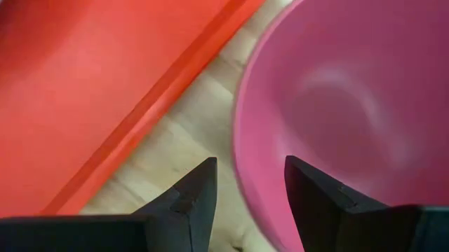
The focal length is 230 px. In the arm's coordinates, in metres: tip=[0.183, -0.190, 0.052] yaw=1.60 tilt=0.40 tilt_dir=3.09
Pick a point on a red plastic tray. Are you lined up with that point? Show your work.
Red plastic tray: pixel (103, 59)
Spot straight below the gripper: (239, 154)
Gap right in the picture ≈ -0.101 m
Gap up in the picture ≈ 0.070 m
Picture right, in the arm's axes = (cos(yaw), sin(yaw)) = (cos(1.60), sin(1.60)) = (-0.029, 1.000)
Picture up, in the arm's axes = (-sin(yaw), cos(yaw)) = (-1.000, -0.029)
Move = gap right × picture right + gap up × picture up = -0.101 × (-0.029, 1.000) + 0.070 × (-1.000, -0.029) = (-0.067, -0.103) m
Target = tip + move = (0.183, -0.190) + (-0.067, -0.103) = (0.116, -0.293) m
Distance to move = √((-0.067)² + (-0.103)²) = 0.123 m
Lined up (within 0.02 m)? 0.123 ≥ 0.02, so no
